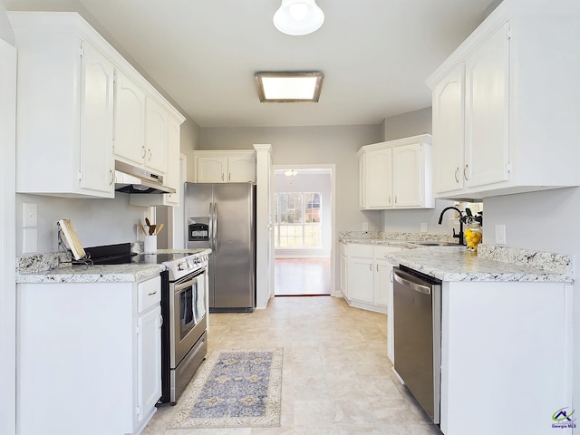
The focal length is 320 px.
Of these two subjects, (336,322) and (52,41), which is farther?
(336,322)

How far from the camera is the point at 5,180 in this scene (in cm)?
159

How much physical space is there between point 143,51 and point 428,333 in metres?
3.11

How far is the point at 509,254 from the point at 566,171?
0.61 m

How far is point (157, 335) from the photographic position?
191cm

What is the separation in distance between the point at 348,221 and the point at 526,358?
3.47m

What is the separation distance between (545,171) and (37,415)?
2773mm

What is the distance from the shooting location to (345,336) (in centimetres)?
319

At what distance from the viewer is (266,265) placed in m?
4.30

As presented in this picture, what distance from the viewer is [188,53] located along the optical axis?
283cm

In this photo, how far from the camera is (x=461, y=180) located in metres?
1.93

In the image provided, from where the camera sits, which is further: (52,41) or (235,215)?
(235,215)

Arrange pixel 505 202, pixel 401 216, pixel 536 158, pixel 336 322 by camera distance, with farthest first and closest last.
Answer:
pixel 401 216 > pixel 336 322 > pixel 505 202 > pixel 536 158

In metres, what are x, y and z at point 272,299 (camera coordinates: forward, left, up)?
(4.74, 0.26, -1.23)

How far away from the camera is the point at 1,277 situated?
155 centimetres

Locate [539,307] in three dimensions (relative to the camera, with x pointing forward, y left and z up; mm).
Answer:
(1507, -1190, -430)

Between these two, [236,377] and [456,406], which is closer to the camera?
[456,406]

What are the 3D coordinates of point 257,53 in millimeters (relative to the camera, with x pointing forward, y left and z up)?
(2848, 290, 1474)

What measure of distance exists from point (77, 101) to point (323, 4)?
1.69 metres

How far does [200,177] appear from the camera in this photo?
4.67 m

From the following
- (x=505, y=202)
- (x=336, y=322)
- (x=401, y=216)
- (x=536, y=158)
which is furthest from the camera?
(x=401, y=216)

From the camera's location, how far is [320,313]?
13.1 feet

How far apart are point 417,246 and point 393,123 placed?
2.07 m
